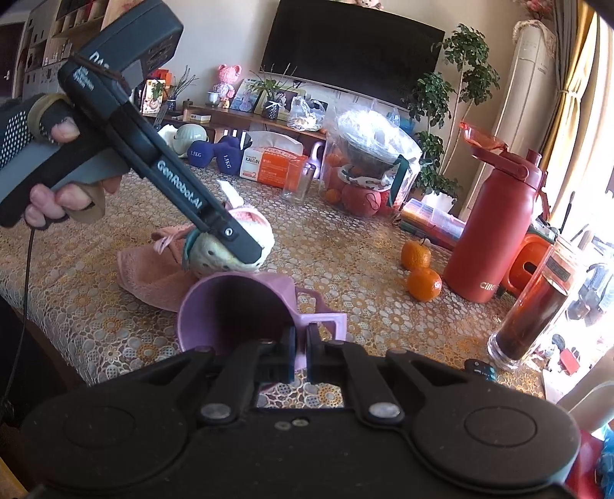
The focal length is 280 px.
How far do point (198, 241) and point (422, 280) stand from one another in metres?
0.292

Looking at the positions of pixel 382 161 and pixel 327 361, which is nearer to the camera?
pixel 327 361

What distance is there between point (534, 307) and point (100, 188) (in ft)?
1.411

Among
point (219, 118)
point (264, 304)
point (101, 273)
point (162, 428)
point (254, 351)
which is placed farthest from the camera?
point (219, 118)

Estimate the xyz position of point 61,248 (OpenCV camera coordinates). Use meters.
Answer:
(-0.299, -0.016, 0.264)

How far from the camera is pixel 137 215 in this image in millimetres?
373

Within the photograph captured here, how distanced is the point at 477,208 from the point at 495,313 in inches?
7.09

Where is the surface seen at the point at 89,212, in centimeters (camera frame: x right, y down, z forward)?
(-14.0, -3.3, 15.0)

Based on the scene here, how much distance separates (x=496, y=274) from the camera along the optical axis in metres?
0.373

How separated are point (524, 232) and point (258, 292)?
0.412 meters

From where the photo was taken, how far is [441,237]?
0.556 meters

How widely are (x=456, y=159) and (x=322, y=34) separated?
1261 millimetres

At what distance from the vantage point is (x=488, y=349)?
310 mm

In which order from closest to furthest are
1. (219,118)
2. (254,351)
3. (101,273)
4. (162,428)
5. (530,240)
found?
(162,428) < (254,351) < (101,273) < (530,240) < (219,118)

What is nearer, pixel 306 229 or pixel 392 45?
pixel 306 229

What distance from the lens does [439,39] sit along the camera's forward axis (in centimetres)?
127.9

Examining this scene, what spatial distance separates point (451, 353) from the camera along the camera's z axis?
0.292 metres

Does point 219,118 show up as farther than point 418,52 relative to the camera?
Yes

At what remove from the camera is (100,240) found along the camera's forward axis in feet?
0.983

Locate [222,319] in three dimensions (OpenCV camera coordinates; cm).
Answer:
(-4.6, 3.4, 16.4)

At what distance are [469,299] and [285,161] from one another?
43.8cm

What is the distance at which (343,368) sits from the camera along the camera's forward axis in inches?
3.47

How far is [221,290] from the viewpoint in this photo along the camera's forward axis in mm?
156
